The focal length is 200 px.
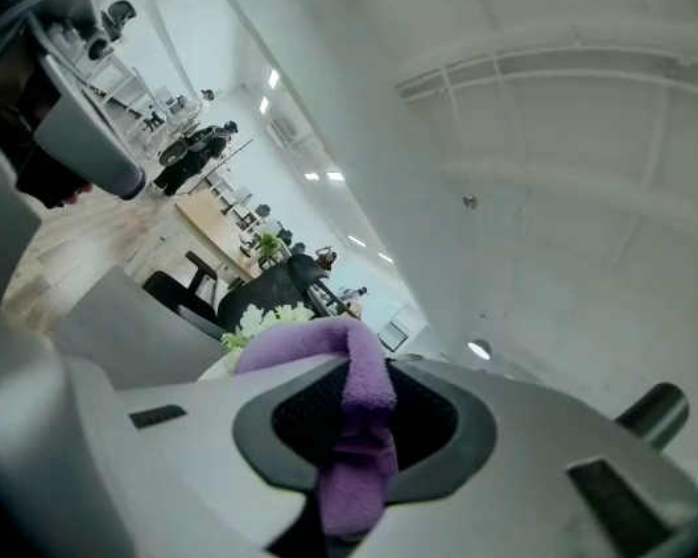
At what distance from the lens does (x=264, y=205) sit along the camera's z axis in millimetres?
5997

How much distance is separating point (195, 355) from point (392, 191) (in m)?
2.810

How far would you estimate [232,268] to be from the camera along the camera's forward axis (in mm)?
1271

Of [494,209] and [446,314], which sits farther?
[446,314]

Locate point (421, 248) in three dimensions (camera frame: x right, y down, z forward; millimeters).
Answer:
(1294, -528, 3374)

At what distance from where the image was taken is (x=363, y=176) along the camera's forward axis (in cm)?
239.2

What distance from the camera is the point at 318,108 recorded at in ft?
5.762

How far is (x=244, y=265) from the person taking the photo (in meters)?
1.378

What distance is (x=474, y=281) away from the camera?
3948 millimetres

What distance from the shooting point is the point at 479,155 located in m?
1.939

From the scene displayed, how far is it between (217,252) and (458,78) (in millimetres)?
2703

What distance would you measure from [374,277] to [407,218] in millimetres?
3697

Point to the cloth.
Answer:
[356, 449]

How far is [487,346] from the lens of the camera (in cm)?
324.8

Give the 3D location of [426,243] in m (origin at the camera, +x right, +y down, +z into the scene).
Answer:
(1.388, -0.620, 3.341)

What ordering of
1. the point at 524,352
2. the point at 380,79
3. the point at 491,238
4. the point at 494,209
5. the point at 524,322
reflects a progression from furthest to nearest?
1. the point at 524,352
2. the point at 524,322
3. the point at 491,238
4. the point at 494,209
5. the point at 380,79

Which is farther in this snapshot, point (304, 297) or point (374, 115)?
point (374, 115)

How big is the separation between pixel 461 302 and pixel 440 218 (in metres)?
2.723
